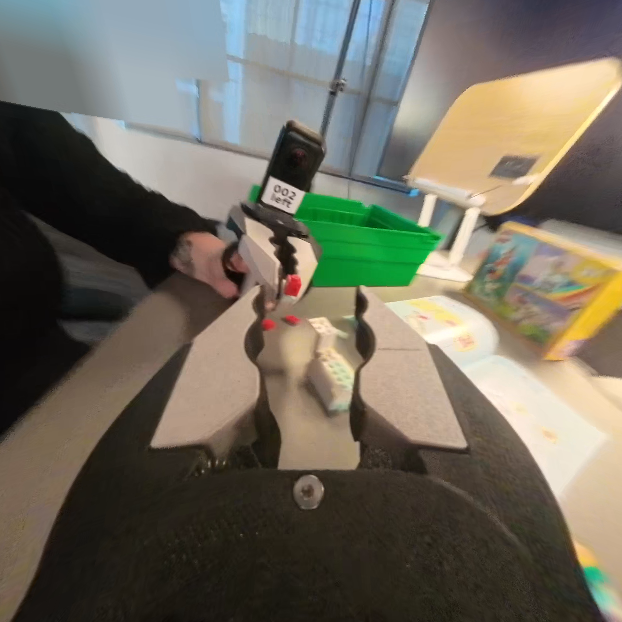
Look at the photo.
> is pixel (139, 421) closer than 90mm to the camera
Yes
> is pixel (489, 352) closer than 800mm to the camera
Yes
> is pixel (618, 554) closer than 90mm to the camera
No
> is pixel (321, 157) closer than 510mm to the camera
Yes
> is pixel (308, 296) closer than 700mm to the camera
Yes
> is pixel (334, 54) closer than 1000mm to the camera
No
